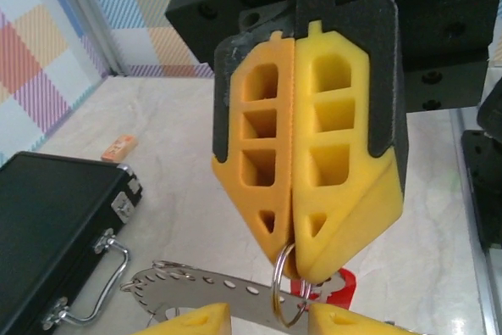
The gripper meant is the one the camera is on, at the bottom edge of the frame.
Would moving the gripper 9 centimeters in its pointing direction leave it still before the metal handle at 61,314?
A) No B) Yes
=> B
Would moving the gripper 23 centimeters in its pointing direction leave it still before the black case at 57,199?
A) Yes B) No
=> A
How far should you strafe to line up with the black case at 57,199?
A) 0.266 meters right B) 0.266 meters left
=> B
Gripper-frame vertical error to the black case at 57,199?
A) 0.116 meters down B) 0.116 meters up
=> A
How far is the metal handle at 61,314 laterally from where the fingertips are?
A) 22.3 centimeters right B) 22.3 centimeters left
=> B
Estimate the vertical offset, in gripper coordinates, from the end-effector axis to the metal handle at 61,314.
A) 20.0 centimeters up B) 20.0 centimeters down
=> B
